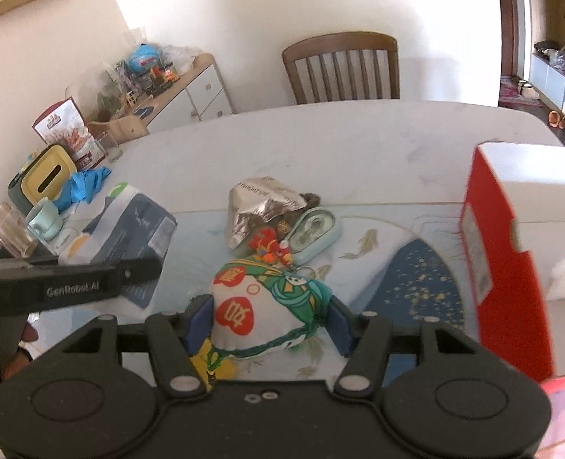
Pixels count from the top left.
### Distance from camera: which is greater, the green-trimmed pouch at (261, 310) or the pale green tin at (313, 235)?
The pale green tin

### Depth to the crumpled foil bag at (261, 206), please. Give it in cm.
32.9 centimetres

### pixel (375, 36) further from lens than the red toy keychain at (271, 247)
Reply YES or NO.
YES

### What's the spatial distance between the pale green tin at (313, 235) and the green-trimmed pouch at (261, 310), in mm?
196 millimetres

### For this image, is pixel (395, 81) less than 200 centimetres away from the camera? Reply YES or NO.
YES

